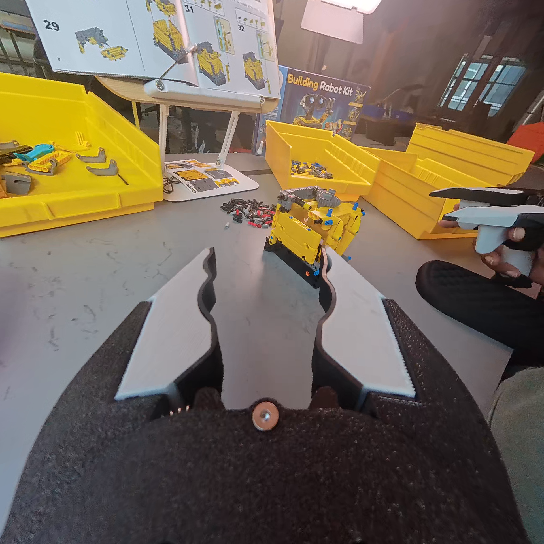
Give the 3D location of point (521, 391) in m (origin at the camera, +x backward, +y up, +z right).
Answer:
(-0.210, -0.110, 0.230)

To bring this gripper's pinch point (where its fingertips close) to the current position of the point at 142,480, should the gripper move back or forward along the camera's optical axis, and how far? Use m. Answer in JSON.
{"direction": "back", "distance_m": 0.110}

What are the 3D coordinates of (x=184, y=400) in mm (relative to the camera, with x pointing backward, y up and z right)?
(-65, -37, -25)

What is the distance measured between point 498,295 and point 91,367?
0.463m

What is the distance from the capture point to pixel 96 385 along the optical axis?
2.43 inches

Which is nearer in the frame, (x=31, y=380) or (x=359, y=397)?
(x=359, y=397)

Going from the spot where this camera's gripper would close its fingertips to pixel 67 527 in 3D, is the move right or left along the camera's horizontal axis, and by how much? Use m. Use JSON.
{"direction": "left", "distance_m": 0.034}

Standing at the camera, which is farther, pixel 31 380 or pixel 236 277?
pixel 236 277

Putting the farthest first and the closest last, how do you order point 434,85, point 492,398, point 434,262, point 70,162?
point 434,85, point 70,162, point 434,262, point 492,398

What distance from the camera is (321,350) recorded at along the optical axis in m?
0.073

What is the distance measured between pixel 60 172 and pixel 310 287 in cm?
44.8

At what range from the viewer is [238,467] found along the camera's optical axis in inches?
1.74

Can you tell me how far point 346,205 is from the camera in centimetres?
28.7

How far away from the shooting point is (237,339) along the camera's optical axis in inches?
9.00

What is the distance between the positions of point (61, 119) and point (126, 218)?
0.888 ft

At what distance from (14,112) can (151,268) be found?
1.304 feet

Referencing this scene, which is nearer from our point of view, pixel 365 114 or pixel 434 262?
pixel 434 262

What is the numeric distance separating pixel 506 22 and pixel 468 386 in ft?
20.584

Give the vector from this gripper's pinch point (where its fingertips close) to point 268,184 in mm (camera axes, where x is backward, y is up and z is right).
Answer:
(-404, 198, -9)

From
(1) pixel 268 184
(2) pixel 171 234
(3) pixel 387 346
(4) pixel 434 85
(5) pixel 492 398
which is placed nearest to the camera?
(3) pixel 387 346

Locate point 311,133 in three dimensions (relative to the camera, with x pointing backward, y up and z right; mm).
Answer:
(-685, 417, 119)

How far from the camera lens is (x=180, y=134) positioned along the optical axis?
229.4 centimetres

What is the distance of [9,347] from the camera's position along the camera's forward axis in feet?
0.611

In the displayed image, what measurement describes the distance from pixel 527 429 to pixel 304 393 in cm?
16.5

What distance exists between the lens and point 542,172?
1.524m

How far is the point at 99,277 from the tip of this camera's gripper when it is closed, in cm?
22.1

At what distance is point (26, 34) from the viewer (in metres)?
2.412
